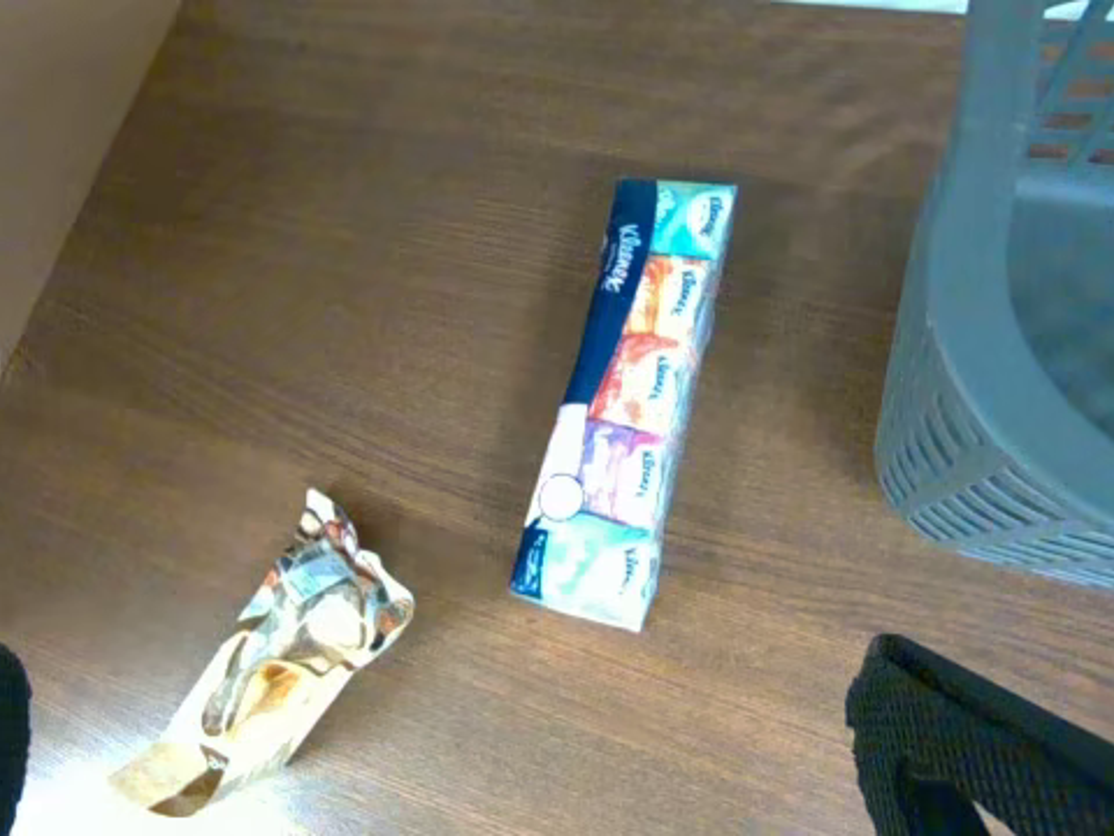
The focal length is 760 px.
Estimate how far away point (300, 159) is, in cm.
61.9
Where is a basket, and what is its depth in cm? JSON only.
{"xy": [1047, 407], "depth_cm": 17.5}
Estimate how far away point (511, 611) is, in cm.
46.9
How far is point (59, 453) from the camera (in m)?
0.590
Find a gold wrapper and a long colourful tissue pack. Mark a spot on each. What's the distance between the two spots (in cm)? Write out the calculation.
Gold wrapper: at (326, 616), depth ~ 44.4 cm
Long colourful tissue pack: at (599, 502), depth ~ 41.5 cm
Gap in the image plane ~ 17.1 cm
Depth gap = 44.4 - 41.5 = 2.9 cm
Distance = sqrt(gap in the image plane**2 + depth gap**2) = sqrt(17.1**2 + 2.9**2) = 17.3 cm
